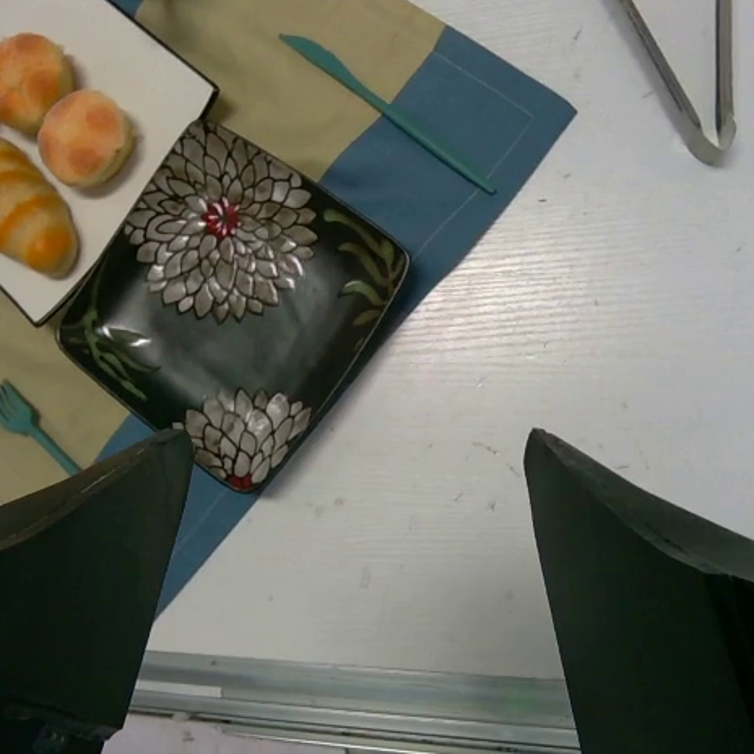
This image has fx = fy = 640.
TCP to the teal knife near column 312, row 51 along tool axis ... 371 millimetres
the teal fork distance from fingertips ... 422 millimetres
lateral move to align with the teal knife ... Left: 46 millimetres
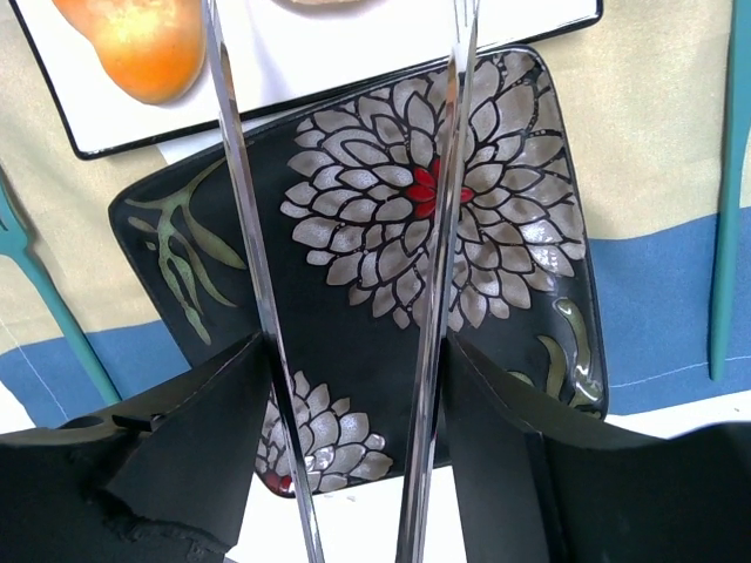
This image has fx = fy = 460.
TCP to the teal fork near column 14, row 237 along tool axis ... 79 millimetres
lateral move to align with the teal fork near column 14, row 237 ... Left: 173 millimetres
